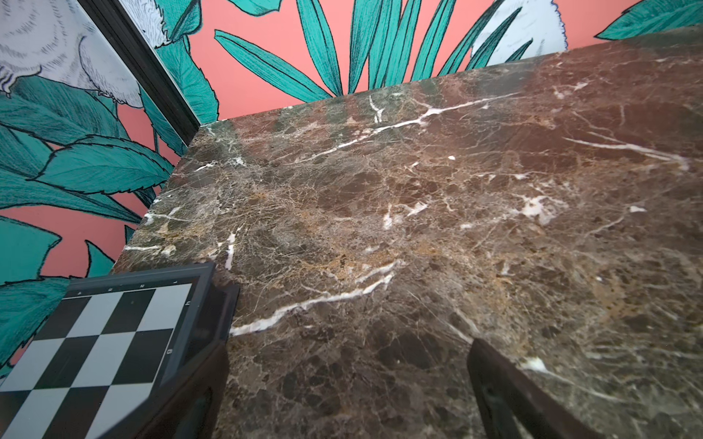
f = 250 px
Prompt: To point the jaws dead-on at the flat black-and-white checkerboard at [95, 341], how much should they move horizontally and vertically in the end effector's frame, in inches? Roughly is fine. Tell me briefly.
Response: You'd move 6 inches left and 2 inches down.

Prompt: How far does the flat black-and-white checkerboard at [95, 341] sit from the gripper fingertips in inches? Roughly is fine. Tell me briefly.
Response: Estimated at 7 inches.

